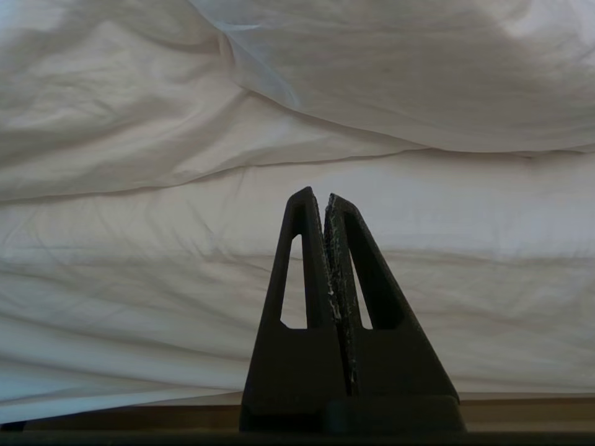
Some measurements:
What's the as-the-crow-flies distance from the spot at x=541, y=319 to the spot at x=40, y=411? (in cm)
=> 55.2 cm
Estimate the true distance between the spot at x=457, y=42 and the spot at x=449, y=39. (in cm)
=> 0.7 cm
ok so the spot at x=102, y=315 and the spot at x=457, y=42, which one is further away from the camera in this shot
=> the spot at x=102, y=315
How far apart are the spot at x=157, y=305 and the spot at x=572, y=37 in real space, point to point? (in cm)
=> 40.9 cm
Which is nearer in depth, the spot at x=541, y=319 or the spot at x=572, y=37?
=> the spot at x=572, y=37
